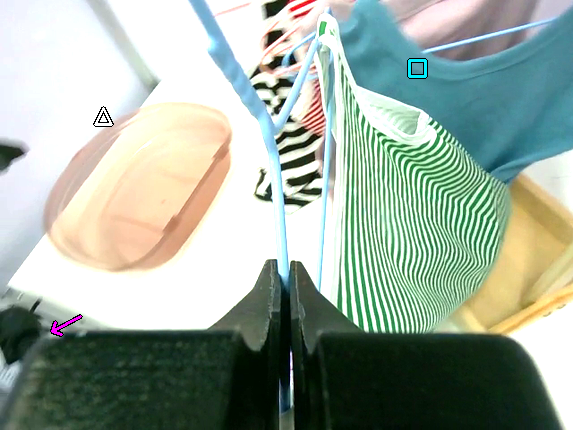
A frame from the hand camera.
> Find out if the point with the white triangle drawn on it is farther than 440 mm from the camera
yep
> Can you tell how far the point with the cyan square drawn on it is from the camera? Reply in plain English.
The point with the cyan square drawn on it lies at roughly 342 mm from the camera.
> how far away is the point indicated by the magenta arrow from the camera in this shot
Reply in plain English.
The point indicated by the magenta arrow has a depth from the camera of 608 mm.
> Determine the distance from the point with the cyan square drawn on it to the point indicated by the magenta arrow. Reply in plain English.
The distance from the point with the cyan square drawn on it to the point indicated by the magenta arrow is 696 mm.
